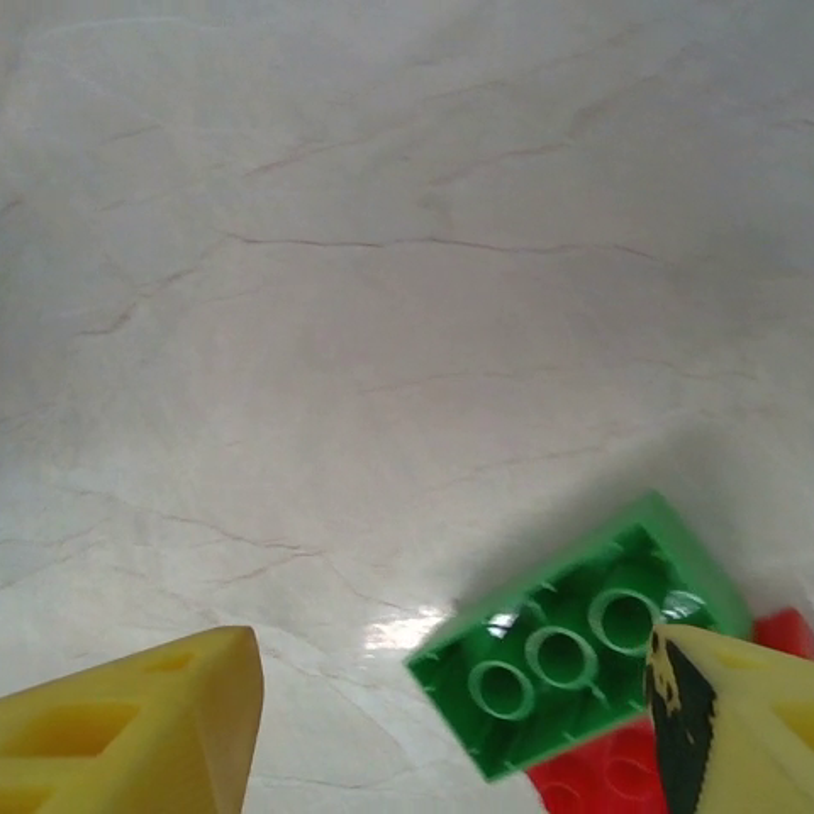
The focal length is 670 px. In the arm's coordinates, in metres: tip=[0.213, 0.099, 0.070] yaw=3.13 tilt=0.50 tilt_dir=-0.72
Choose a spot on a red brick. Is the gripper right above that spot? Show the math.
Red brick: pixel (619, 777)
Going straight down, the gripper lands at: (556, 531)
Error right in the image ≈ 0.017 m
Error up in the image ≈ -0.043 m
Image right, in the arm's axes = (cos(yaw), sin(yaw)) = (cos(3.13), sin(3.13)) = (-1.000, 0.012)
Image up, in the arm's axes = (-sin(yaw), cos(yaw)) = (-0.012, -1.000)
Move = error right × image right + error up × image up = 0.017 × (-1.000, 0.012) + (-0.043) × (-0.012, -1.000) = (-0.016, 0.043) m
New position = tip + move = (0.213, 0.099) + (-0.016, 0.043) = (0.197, 0.142) m
Distance to move = √((-0.016)² + 0.043²) = 0.046 m
Lined up (within 0.02 m)? 0.046 ≥ 0.02, so no
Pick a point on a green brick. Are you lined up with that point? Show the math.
Green brick: pixel (577, 655)
Going straight down, the gripper lands at: (556, 531)
Error right in the image ≈ 0.008 m
Error up in the image ≈ -0.021 m
Image right, in the arm's axes = (cos(yaw), sin(yaw)) = (cos(3.13), sin(3.13)) = (-1.000, 0.012)
Image up, in the arm's axes = (-sin(yaw), cos(yaw)) = (-0.012, -1.000)
Move = error right × image right + error up × image up = 0.008 × (-1.000, 0.012) + (-0.021) × (-0.012, -1.000) = (-0.008, 0.021) m
New position = tip + move = (0.213, 0.099) + (-0.008, 0.021) = (0.205, 0.120) m
Distance to move = √((-0.008)² + 0.021²) = 0.022 m
Lined up (within 0.02 m)? 0.022 ≥ 0.02, so no
